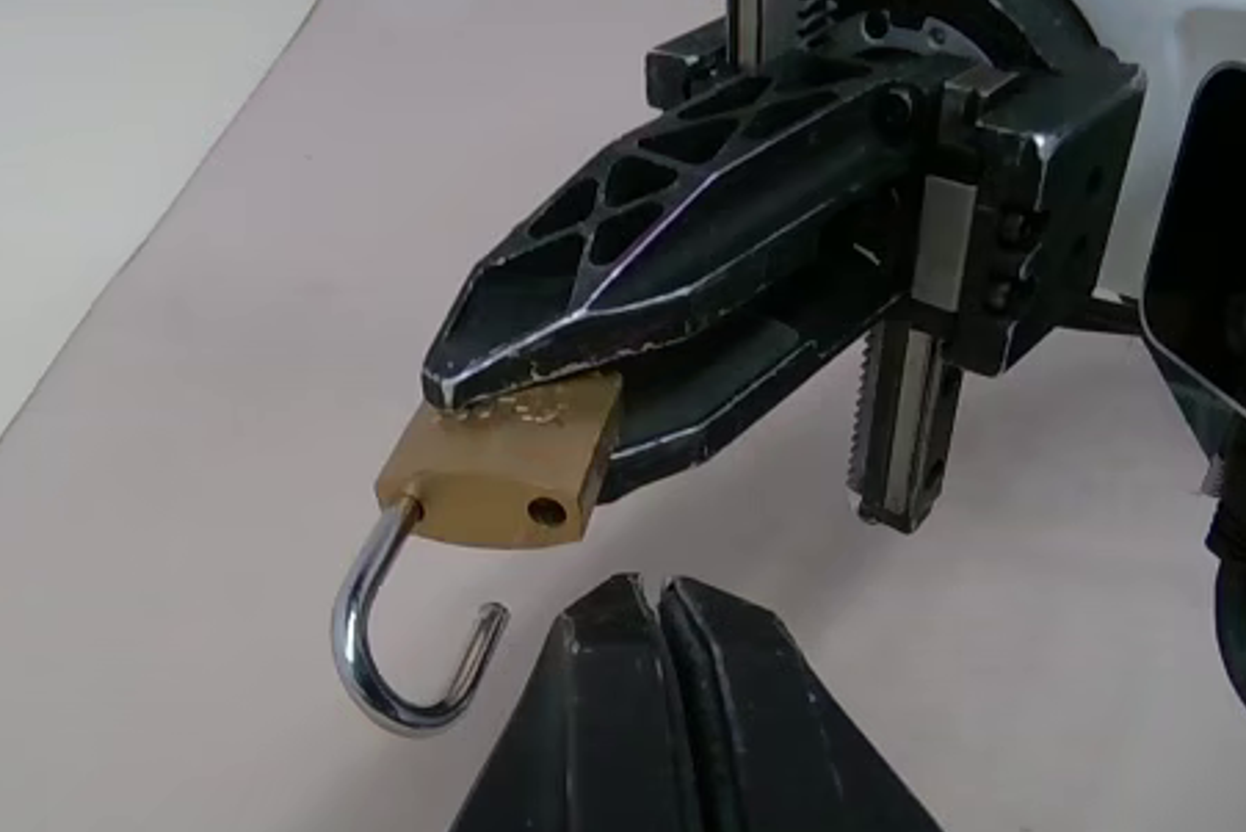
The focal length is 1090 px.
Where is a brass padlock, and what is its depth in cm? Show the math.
Location: (504, 474)
Edge pixels: (377, 495), (608, 453)
Apparent span = √((608 - 377)² + (495 - 453)²) = 235 px
Real span ≈ 2.7 cm
Distance = focal length × real span / apparent span = 1090 × 2.7 / 235 = 12.5 cm
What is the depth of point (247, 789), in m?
0.24
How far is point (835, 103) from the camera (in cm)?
13.6
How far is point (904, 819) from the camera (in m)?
0.07
